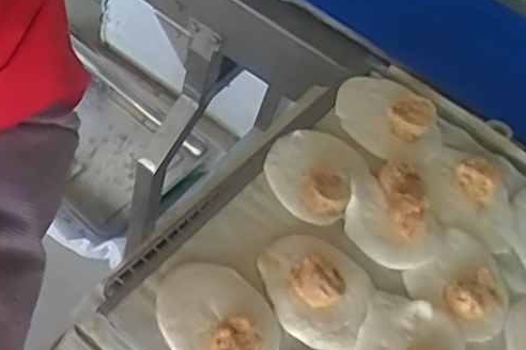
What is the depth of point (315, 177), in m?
0.582
